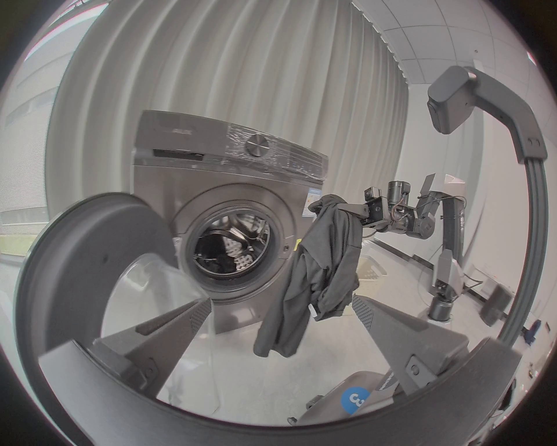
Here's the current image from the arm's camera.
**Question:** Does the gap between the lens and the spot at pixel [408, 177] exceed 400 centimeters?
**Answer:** No

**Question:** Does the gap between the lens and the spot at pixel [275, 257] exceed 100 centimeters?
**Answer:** No

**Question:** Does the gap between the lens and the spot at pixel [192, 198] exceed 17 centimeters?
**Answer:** Yes

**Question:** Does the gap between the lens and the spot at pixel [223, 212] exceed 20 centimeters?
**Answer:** Yes

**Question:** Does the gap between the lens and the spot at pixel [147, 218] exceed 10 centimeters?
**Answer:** Yes

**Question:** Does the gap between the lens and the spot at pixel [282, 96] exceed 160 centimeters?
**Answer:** No

